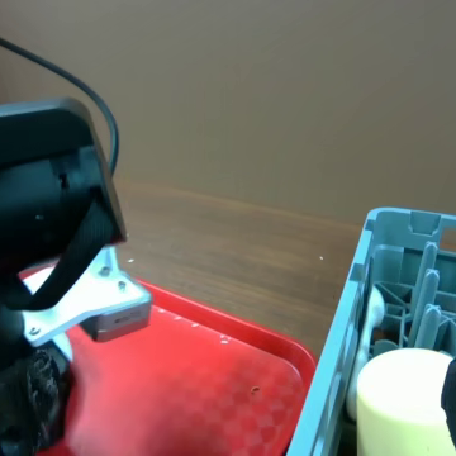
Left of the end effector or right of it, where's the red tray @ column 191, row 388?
Horizontally, the red tray @ column 191, row 388 is offset from the gripper to the left.
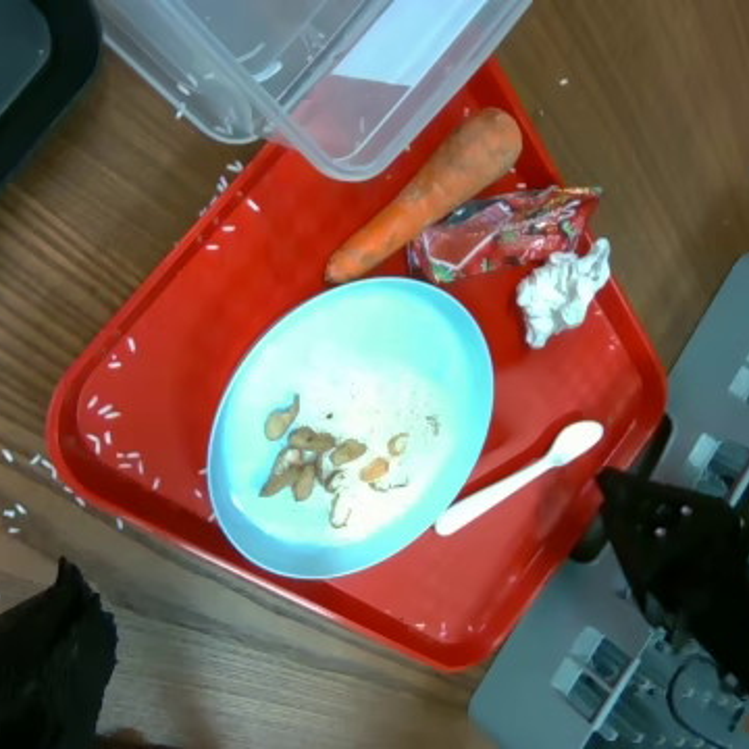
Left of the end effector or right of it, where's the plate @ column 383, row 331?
Horizontally, the plate @ column 383, row 331 is offset from the gripper to the left.
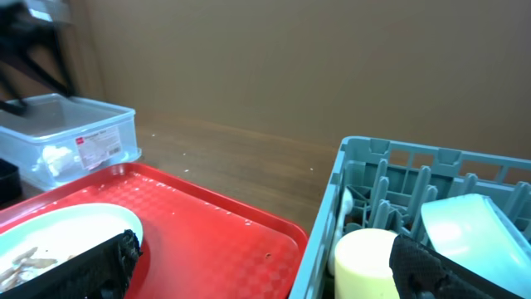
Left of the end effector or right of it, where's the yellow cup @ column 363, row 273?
Horizontally, the yellow cup @ column 363, row 273 is offset from the gripper to the right.
